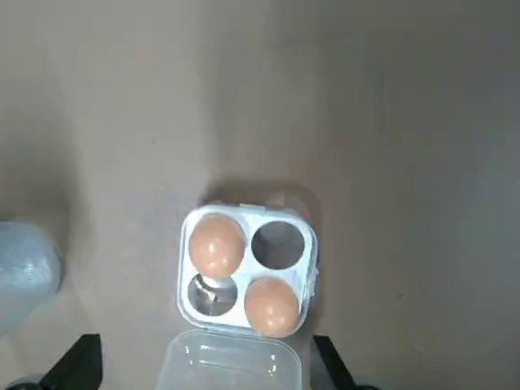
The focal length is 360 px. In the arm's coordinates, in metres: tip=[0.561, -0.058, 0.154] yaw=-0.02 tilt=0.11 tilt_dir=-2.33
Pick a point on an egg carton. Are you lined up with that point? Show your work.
Egg carton: pixel (210, 315)
Going straight down, the gripper lands at: (228, 269)
Offset right in the image ≈ -0.017 m
Offset up in the image ≈ -0.048 m
Image right, in the arm's axes = (cos(yaw), sin(yaw)) = (cos(-0.02), sin(-0.02)) = (1.000, -0.020)
Image up, in the arm's axes = (-sin(yaw), cos(yaw)) = (0.020, 1.000)
Move = offset right * image right + offset up * image up = -0.017 * (1.000, -0.020) + (-0.048) * (0.020, 1.000) = (-0.018, -0.048) m
New position = tip + move = (0.561, -0.058) + (-0.018, -0.048) = (0.543, -0.106) m
Distance to move = sqrt((-0.018)^2 + (-0.048)^2) = 0.051 m
Lined up (within 0.02 m)? 0.051 >= 0.02, so no
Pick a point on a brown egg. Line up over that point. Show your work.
Brown egg: pixel (216, 241)
Going straight down, the gripper lands at: (228, 269)
Offset right in the image ≈ -0.007 m
Offset up in the image ≈ 0.020 m
Image right, in the arm's axes = (cos(yaw), sin(yaw)) = (cos(-0.02), sin(-0.02)) = (1.000, -0.020)
Image up, in the arm's axes = (-sin(yaw), cos(yaw)) = (0.020, 1.000)
Move = offset right * image right + offset up * image up = -0.007 * (1.000, -0.020) + 0.020 * (0.020, 1.000) = (-0.007, 0.020) m
New position = tip + move = (0.561, -0.058) + (-0.007, 0.020) = (0.554, -0.038) m
Distance to move = sqrt((-0.007)^2 + 0.020^2) = 0.021 m
Lined up already (within 0.02 m)? 0.021 >= 0.02, so no
